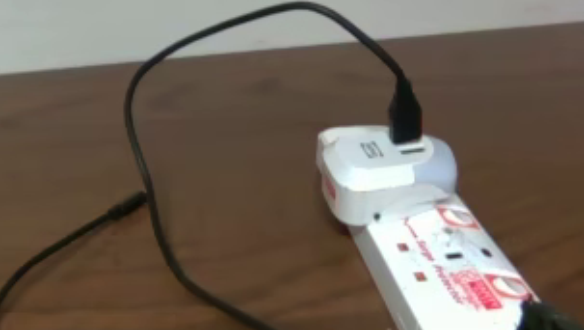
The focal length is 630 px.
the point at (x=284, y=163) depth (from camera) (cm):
45.6
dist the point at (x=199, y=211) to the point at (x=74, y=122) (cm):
16.9
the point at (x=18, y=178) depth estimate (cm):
43.2
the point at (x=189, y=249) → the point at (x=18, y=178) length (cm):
15.5
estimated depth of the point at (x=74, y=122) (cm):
50.2
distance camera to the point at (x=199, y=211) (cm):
40.4
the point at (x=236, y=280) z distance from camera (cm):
35.3
